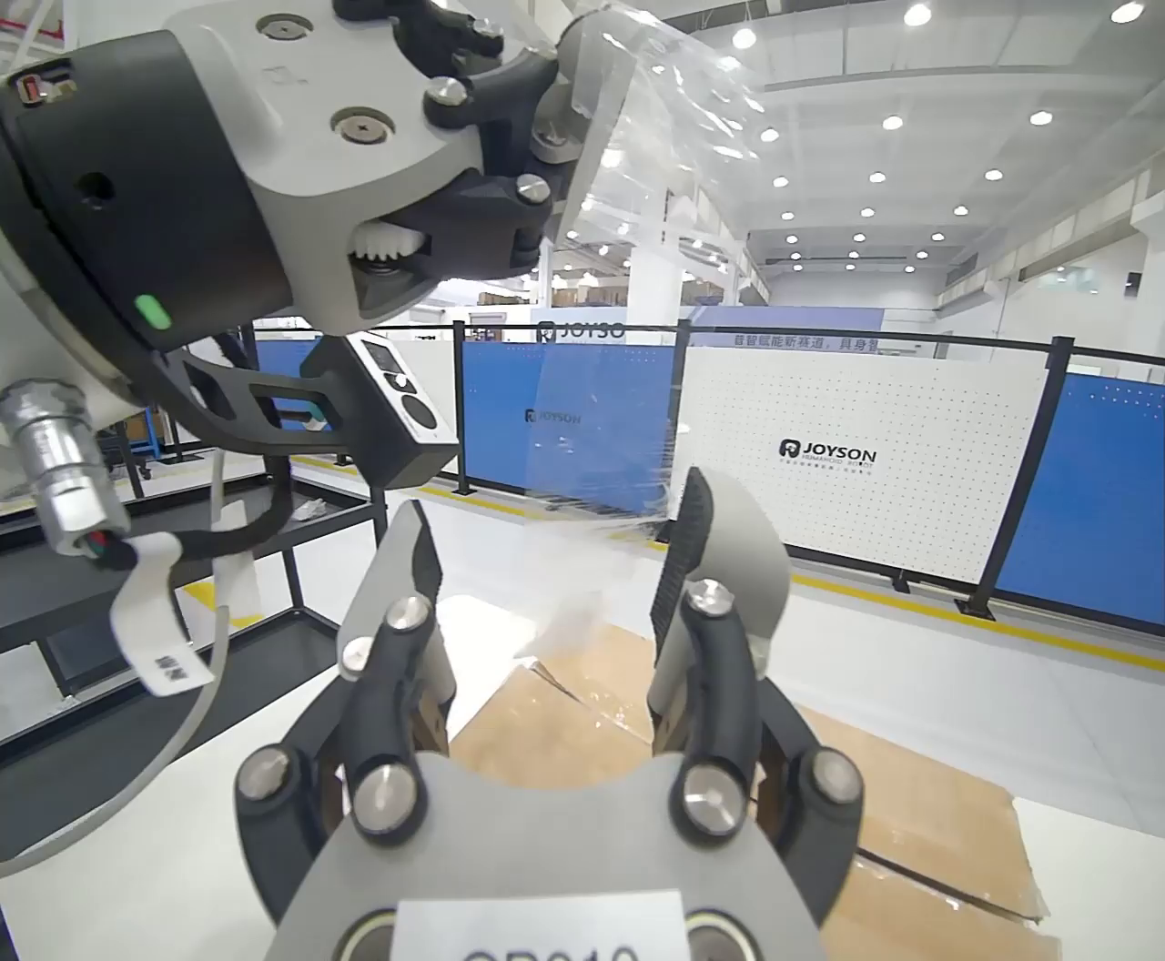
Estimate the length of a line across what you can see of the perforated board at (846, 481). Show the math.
True size ≈ 95.1 cm
Opposite edges: (835, 553), (867, 356)
Apparent size = √((867 - 835)² + (553 - 356)²) = 200 px
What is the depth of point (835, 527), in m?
2.142
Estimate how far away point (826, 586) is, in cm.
199.7
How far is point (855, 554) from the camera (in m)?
2.131
